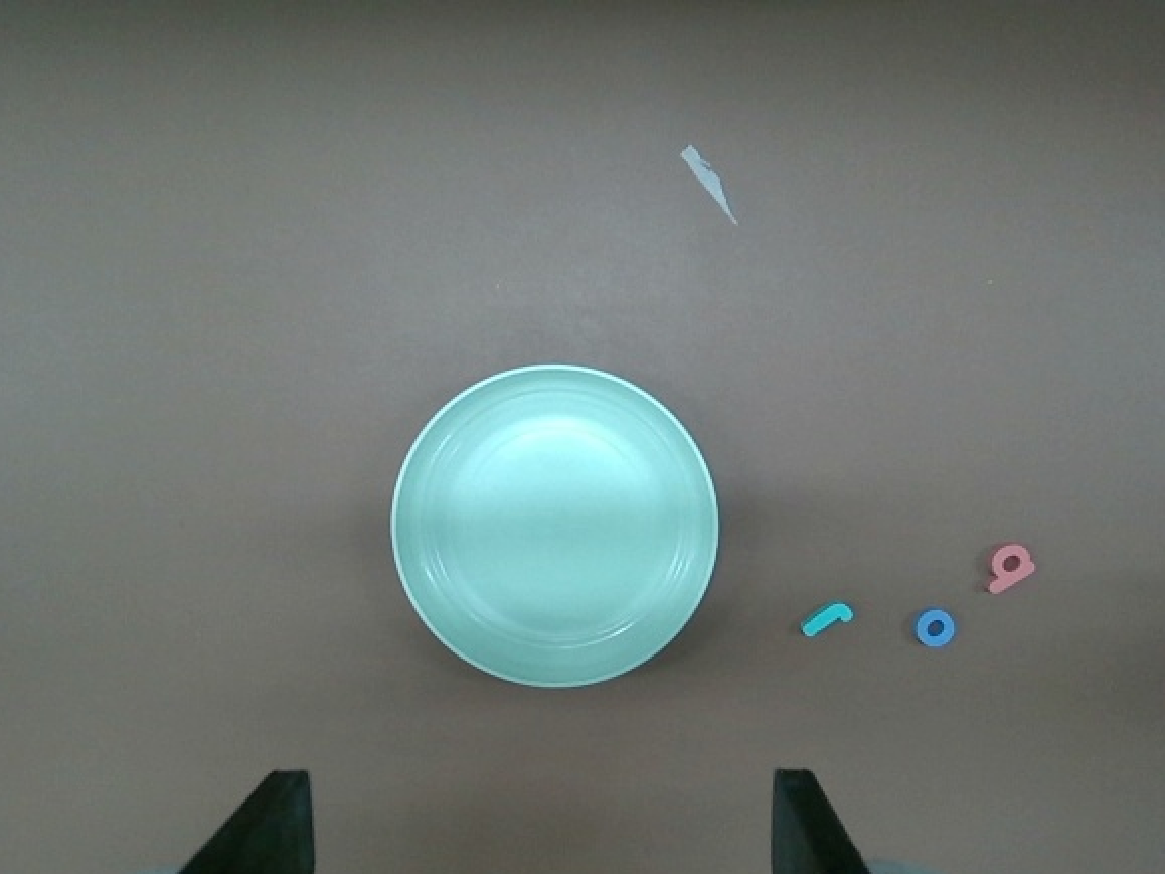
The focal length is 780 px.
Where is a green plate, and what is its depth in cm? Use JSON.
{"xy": [554, 512], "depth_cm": 49.4}
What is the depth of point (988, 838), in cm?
52.7
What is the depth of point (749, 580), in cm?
50.2
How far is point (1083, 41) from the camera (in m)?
0.458
